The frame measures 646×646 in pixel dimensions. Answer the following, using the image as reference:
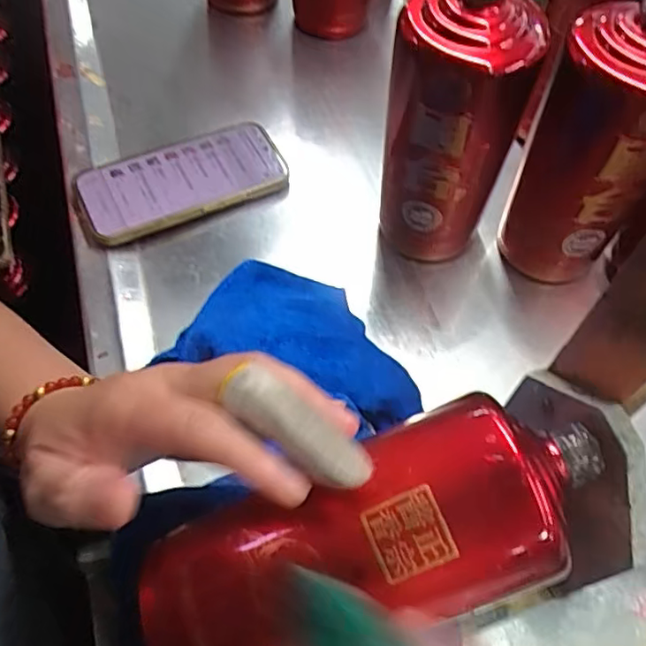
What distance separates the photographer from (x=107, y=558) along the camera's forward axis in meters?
0.299

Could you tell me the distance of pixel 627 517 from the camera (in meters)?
0.248

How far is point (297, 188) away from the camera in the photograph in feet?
1.740

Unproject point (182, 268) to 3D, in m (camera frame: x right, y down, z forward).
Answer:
(-0.102, -0.040, 0.436)

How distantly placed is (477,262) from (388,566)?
0.966ft

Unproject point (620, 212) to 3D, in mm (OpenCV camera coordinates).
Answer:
(189, -70, 368)

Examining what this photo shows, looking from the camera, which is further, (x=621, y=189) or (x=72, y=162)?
(x=72, y=162)

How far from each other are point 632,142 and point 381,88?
0.858ft

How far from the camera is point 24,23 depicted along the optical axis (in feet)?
2.299

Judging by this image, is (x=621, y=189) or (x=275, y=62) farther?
(x=275, y=62)

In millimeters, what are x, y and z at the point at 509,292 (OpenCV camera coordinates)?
(140, -23, 438)

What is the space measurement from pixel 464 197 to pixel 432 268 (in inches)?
3.02

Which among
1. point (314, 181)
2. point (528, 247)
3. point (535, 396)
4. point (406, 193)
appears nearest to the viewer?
point (535, 396)

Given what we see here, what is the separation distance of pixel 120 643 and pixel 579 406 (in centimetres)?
25.0

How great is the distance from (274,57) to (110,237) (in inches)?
10.10

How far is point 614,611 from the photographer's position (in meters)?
0.322

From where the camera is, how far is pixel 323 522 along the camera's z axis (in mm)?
246

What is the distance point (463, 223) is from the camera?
1.360 ft

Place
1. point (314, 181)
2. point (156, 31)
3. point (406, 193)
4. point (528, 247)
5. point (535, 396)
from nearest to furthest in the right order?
1. point (535, 396)
2. point (406, 193)
3. point (528, 247)
4. point (314, 181)
5. point (156, 31)

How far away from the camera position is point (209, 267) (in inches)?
17.28

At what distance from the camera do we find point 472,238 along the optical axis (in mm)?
462

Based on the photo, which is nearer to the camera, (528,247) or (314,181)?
(528,247)

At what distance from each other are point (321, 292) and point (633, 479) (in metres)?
0.232
